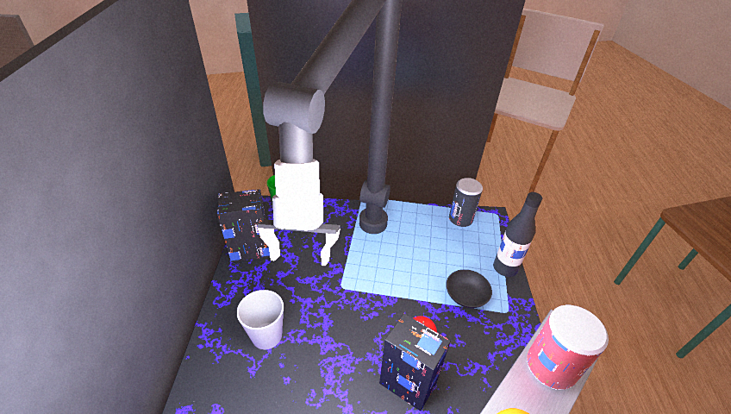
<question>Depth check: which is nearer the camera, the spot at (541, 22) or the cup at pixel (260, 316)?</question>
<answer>The cup at pixel (260, 316).</answer>
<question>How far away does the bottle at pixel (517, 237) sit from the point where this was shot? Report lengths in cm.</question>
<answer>Approximately 91.1 centimeters.</answer>
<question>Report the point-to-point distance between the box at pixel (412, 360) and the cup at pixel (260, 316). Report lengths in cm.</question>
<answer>Approximately 35.1 centimeters.</answer>
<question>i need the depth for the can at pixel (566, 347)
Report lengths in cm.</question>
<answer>Approximately 53.3 centimeters.</answer>
